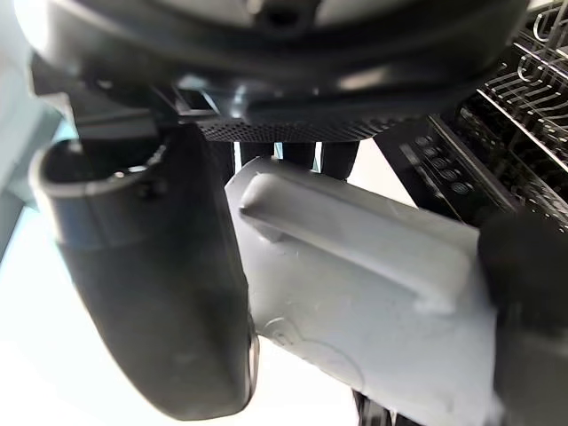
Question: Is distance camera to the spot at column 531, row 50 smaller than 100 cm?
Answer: yes

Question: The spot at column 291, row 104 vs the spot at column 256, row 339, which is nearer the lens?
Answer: spot at column 291, row 104

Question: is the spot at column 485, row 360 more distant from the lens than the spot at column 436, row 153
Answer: no

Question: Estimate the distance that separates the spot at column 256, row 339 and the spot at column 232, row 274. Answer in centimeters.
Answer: 3.4

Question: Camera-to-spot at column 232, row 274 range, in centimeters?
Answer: 6.2

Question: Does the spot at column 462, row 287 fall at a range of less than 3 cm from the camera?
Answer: no

